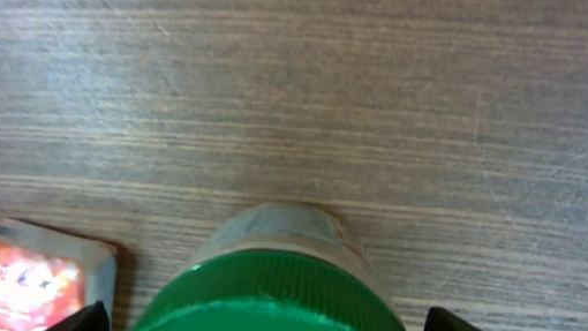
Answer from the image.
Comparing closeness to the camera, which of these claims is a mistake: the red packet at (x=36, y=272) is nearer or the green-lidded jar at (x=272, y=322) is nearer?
the red packet is nearer
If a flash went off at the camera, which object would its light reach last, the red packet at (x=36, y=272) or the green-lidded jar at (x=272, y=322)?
the red packet
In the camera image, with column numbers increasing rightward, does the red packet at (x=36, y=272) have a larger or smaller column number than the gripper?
smaller
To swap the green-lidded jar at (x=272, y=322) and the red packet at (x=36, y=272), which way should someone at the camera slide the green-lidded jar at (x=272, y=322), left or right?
left
